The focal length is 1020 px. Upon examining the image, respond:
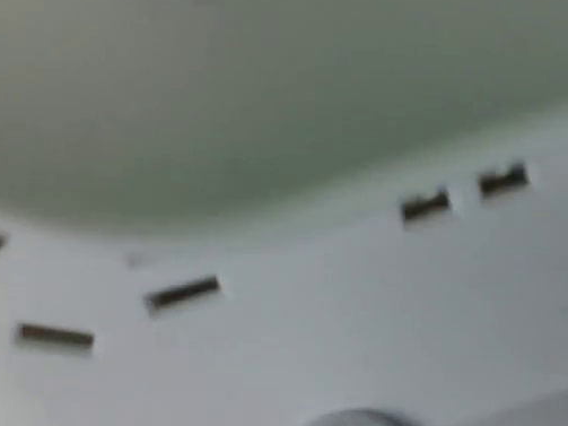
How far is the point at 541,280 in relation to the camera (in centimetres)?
11.0

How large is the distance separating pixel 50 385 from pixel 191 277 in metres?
0.020

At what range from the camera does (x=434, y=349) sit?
112 mm

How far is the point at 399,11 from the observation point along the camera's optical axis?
0.296 feet

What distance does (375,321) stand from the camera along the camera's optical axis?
0.362 feet

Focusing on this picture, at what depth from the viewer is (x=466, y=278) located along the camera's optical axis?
0.359ft

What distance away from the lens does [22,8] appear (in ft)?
0.225

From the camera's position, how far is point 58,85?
2.39 inches

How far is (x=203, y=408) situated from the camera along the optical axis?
0.113 meters

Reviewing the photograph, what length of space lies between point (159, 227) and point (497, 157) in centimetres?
1.6

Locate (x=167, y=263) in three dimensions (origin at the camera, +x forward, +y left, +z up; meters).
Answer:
(0.106, 0.012, -0.005)

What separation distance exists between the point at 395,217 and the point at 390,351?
16mm

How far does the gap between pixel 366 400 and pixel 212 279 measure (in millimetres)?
23

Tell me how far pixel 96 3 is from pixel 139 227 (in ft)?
0.148

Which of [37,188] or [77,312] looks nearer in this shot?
[37,188]

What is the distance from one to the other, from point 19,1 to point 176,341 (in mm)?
50

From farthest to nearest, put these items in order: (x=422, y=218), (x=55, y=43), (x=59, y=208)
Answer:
(x=422, y=218) > (x=55, y=43) > (x=59, y=208)

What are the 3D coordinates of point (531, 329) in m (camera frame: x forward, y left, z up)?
(0.112, -0.027, -0.013)

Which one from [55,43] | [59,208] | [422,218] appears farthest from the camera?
[422,218]

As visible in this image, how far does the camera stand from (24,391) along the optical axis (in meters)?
0.112

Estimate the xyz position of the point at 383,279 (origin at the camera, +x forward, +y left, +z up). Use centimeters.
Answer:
(10.9, -1.1, -0.7)

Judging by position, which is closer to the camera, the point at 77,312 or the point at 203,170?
the point at 203,170

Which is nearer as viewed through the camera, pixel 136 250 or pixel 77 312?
pixel 136 250
